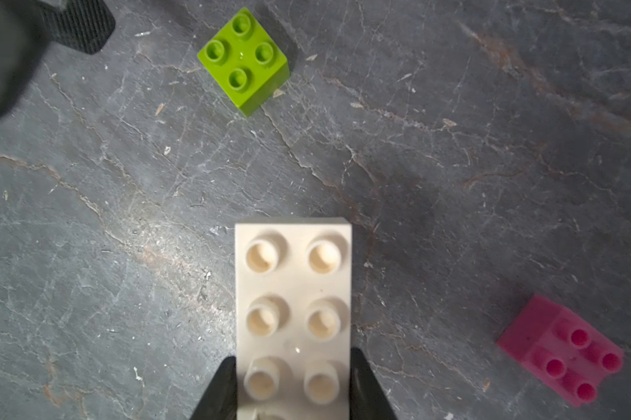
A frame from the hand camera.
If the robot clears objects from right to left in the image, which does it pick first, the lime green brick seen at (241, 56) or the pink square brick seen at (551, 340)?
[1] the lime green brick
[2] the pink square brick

2

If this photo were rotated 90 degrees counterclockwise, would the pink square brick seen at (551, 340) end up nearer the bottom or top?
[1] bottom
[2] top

2

